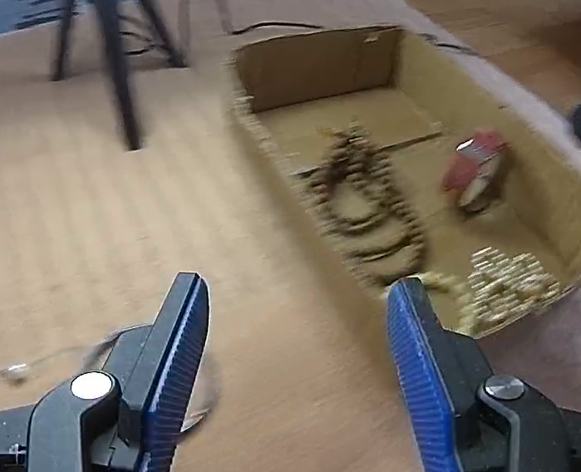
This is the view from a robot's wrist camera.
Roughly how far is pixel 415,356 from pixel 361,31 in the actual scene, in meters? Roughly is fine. Approximately 0.35 m.
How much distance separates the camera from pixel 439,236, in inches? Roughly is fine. Approximately 13 in.
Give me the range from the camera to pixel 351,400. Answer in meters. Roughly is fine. Approximately 0.26 m.
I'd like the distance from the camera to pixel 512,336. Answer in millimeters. Approximately 289 mm.
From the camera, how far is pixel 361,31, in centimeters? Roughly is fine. Approximately 39 cm.
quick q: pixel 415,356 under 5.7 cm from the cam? No.
